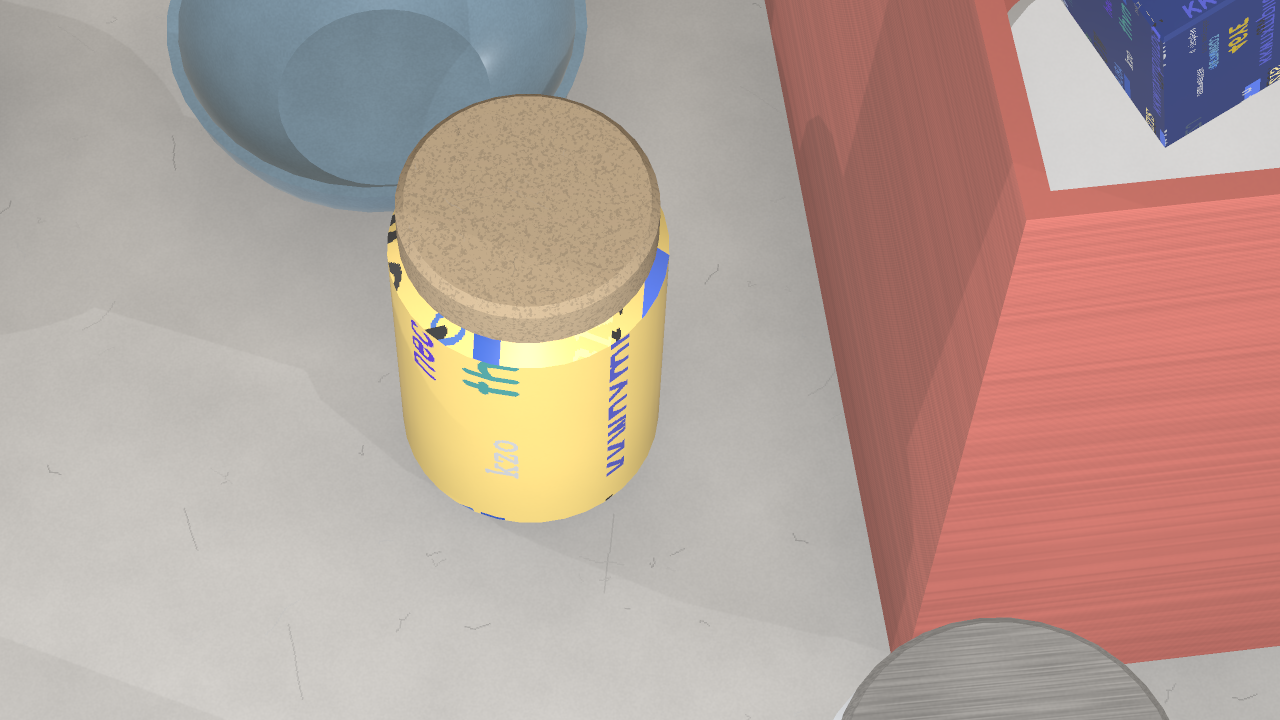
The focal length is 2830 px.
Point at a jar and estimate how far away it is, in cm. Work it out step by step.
Position in the image: (529, 306)
Endpoints: (392, 308), (665, 308)
Apparent size = 665 - 392 = 273 px
Real size ≈ 6.4 cm
Distance from the camera = focal length · real size / apparent size = 2830 · 6.4 / 273 = 66.3 cm
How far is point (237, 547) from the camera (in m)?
0.718
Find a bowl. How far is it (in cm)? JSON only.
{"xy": [358, 80], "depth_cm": 78.3}
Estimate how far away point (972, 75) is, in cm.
54.3
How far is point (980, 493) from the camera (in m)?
0.610
